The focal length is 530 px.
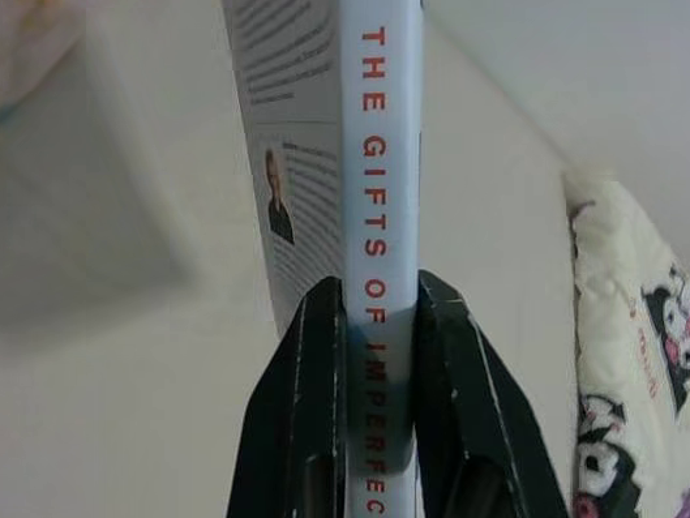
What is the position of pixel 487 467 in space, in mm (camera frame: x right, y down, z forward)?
(17, 25, 67)

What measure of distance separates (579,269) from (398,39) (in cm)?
79.2

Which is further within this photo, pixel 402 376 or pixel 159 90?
pixel 159 90

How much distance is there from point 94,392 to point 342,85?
11.97 inches

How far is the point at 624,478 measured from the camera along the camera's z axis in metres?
0.594

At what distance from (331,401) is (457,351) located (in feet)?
0.065

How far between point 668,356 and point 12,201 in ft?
2.967

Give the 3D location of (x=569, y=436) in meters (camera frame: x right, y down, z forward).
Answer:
(0.253, 0.200, 0.615)

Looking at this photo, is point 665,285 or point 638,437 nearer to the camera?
point 638,437

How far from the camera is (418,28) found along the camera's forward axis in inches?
2.92

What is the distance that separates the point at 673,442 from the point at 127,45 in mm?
844

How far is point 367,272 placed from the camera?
0.276 ft

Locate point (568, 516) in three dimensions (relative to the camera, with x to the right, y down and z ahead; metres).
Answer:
(0.025, 0.029, 0.062)

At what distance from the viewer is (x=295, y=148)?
11.9 cm

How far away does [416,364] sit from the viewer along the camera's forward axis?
90 mm

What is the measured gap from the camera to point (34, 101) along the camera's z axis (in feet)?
1.200

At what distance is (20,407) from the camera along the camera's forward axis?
0.296m

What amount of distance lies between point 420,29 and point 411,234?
29mm

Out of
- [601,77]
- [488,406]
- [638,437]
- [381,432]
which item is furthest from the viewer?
[601,77]

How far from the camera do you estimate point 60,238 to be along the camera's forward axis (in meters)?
0.343

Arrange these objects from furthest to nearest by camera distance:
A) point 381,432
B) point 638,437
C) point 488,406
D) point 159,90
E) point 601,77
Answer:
point 601,77, point 638,437, point 159,90, point 381,432, point 488,406

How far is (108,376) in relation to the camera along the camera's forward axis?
1.079 ft

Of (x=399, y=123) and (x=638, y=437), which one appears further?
(x=638, y=437)
